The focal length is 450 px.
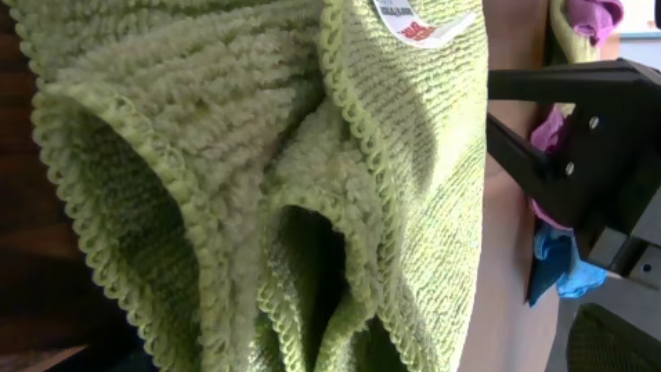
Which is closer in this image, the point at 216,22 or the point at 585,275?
the point at 216,22

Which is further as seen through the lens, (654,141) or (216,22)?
(654,141)

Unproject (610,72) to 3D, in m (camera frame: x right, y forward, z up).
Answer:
(0.108, 0.161, 0.044)

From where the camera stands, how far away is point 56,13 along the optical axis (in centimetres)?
7.3

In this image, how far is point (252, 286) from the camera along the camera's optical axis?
0.063 meters

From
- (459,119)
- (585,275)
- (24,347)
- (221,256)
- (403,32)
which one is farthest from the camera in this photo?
(585,275)

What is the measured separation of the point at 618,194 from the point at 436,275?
0.313 feet

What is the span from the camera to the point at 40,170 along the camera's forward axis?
7.7cm

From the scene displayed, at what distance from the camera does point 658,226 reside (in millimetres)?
143

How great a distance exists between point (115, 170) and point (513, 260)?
1.375 feet

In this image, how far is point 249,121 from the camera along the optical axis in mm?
65

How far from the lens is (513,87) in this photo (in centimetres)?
17.3

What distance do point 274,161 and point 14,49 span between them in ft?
0.141

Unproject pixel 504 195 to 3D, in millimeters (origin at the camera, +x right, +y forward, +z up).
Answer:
(143, 358, -8)

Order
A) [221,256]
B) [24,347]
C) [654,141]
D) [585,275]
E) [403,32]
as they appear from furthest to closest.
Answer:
1. [585,275]
2. [654,141]
3. [403,32]
4. [24,347]
5. [221,256]

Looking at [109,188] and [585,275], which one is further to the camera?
[585,275]

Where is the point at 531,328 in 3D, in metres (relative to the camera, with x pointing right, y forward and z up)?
(0.273, 0.593, -0.194)

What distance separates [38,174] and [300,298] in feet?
0.153

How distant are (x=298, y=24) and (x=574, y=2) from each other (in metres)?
0.458

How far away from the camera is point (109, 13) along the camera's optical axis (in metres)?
0.078

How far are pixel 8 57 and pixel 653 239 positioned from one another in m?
0.180

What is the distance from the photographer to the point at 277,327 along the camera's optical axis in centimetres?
7.6

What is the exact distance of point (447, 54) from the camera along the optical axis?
12.2 centimetres
